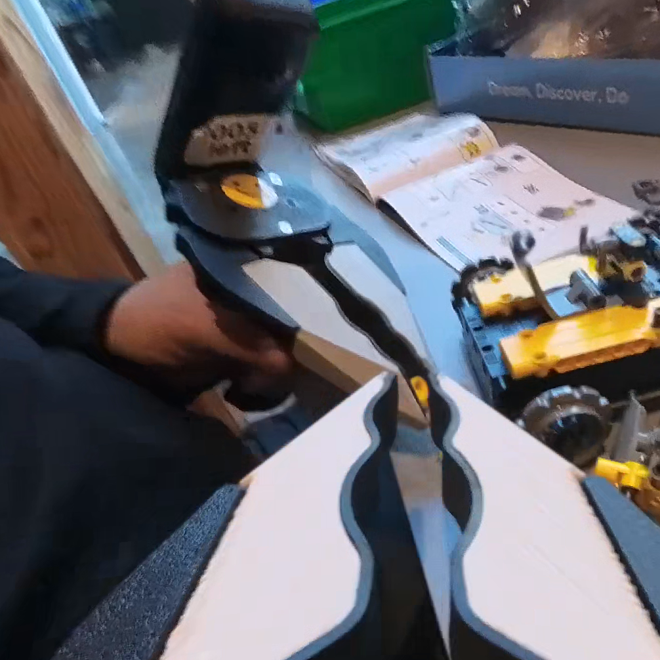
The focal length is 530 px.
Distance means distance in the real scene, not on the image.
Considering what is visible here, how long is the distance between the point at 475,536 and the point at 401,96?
685 millimetres

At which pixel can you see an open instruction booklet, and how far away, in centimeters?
(470, 184), 43.1 centimeters

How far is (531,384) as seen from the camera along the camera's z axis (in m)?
0.21

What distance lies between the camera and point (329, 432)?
0.11m

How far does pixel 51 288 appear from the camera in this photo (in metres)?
0.33

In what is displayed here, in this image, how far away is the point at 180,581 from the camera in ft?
0.25

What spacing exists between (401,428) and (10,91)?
918 millimetres

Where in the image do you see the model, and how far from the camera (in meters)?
(593,341), 0.200 meters

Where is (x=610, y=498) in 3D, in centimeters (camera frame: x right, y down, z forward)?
(4.9, 2.9, 8.1)

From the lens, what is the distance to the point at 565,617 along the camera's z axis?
0.199 feet

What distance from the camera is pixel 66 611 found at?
6.52 inches

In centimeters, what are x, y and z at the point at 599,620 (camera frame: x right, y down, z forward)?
(3.6, 3.9, 6.0)

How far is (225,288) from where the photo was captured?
0.763 ft

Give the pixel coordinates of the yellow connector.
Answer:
(419, 390)

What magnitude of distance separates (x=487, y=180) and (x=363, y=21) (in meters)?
0.30

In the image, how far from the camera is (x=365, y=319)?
0.822ft
